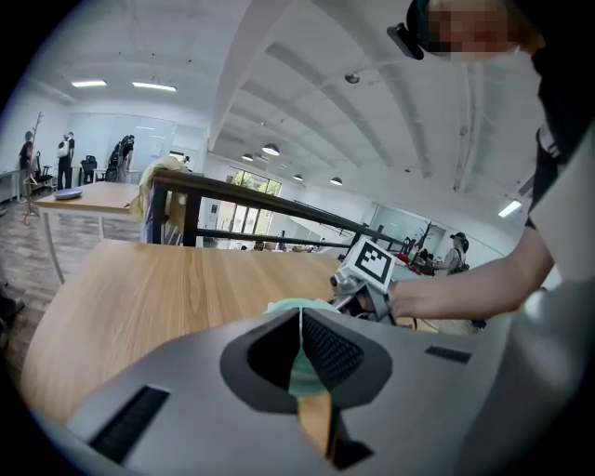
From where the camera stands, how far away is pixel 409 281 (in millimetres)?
204

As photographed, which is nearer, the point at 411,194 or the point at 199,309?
the point at 199,309

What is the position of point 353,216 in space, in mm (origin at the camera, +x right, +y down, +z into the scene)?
(2380, -961, 5628)

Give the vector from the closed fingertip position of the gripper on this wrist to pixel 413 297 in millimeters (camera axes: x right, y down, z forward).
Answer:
(186, 46, 75)

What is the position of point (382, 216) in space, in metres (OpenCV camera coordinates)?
(3.472, -0.928, 5.160)

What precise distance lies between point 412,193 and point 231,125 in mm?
6867

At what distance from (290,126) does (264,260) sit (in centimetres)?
487.1

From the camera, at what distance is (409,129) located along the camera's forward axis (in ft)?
6.624

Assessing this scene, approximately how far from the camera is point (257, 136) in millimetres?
4588

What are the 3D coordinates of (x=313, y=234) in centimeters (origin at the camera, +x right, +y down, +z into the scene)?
(73.8, -18.5, 621.5)

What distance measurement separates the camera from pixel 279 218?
20.087 feet

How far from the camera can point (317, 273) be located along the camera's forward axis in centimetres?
62.6

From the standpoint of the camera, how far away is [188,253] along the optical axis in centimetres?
42.2

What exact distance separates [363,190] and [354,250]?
5943mm

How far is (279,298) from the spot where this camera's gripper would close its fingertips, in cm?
31.4

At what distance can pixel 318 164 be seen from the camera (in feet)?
19.887

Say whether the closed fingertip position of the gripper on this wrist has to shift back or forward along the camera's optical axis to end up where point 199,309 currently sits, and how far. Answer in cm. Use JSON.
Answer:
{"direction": "forward", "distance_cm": 14.8}

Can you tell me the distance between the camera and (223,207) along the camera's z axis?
5.326 m

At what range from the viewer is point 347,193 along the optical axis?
5.722 m

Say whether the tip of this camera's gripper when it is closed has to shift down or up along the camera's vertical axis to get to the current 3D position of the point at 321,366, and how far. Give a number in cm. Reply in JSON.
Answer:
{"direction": "down", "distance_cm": 3.3}

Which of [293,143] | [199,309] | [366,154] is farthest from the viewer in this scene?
[293,143]

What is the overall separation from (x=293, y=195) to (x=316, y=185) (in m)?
1.220

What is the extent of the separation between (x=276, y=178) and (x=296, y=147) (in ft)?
5.728

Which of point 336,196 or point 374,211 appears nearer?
point 374,211

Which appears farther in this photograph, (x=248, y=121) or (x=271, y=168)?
(x=271, y=168)

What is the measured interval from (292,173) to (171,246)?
6.779 metres

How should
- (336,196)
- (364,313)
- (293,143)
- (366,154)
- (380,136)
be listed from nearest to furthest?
(364,313) < (380,136) < (366,154) < (293,143) < (336,196)
